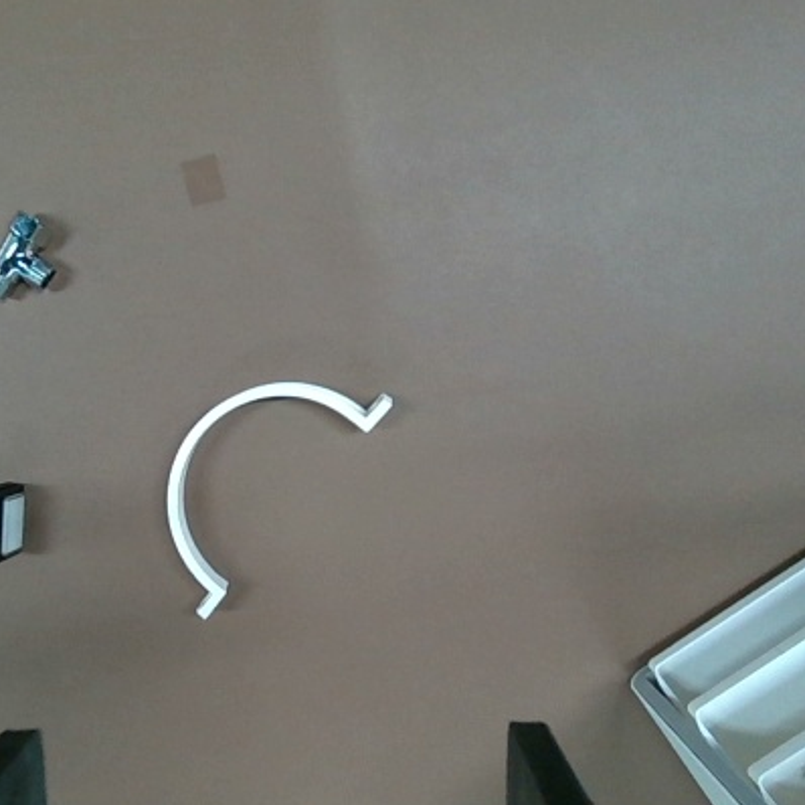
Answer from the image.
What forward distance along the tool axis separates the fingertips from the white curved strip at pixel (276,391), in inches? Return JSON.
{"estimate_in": 14.8}
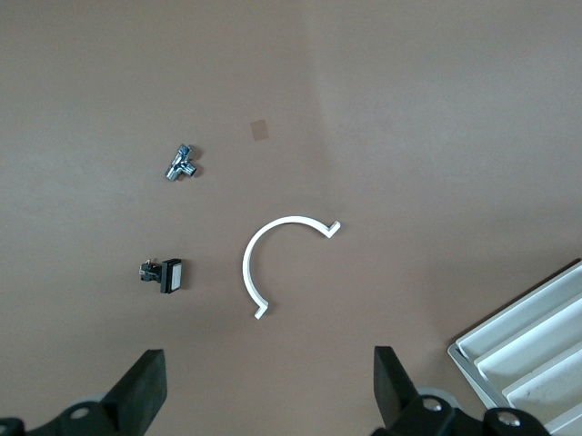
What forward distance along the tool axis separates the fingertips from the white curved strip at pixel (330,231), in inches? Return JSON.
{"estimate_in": 15.1}
